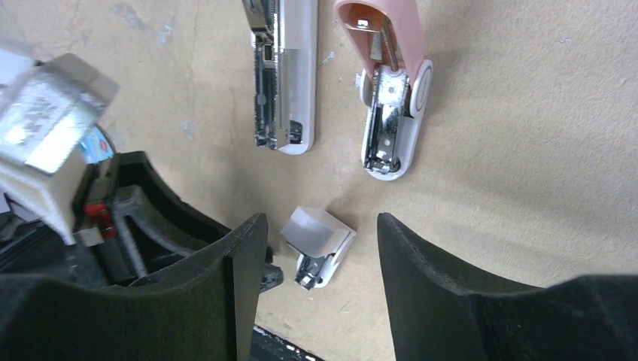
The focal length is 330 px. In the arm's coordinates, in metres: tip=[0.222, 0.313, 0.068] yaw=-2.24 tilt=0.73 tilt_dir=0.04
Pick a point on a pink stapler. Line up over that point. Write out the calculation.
Pink stapler: pixel (392, 83)
Where the gripper would land: (371, 181)
Gap right in the picture ≈ 0.017 m
Gap up in the picture ≈ 0.058 m
Picture right, in the arm's axes = (cos(yaw), sin(yaw)) = (cos(-2.24), sin(-2.24)) = (-0.620, -0.784)
Picture up, in the arm's axes = (-sin(yaw), cos(yaw)) = (0.784, -0.620)
Move = gap right × picture right + gap up × picture up = 0.017 × (-0.620, -0.784) + 0.058 × (0.784, -0.620) = (0.035, -0.049) m
Target = tip + move = (0.222, 0.313) + (0.035, -0.049) = (0.257, 0.264) m
Distance to move = √(0.035² + (-0.049)²) = 0.060 m
Already lined up (within 0.02 m)? 0.060 ≥ 0.02, so no
